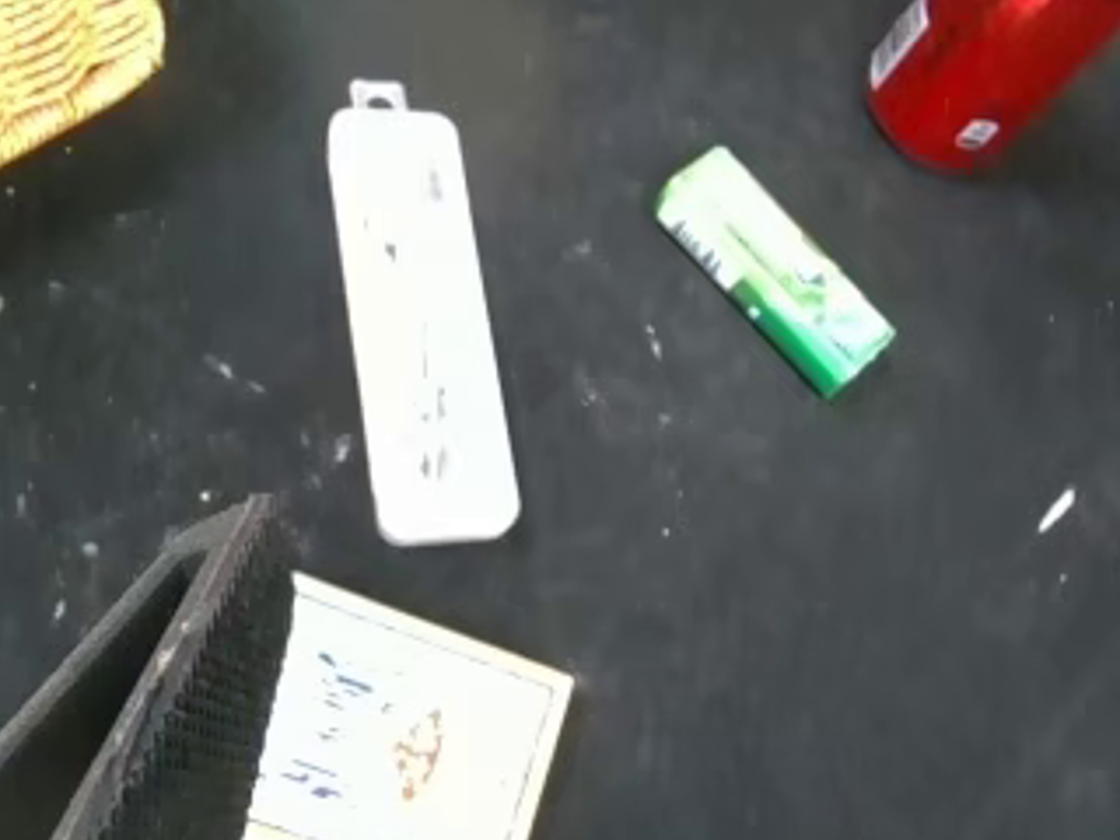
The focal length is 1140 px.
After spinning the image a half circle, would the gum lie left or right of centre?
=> left
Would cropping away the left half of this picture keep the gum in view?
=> yes
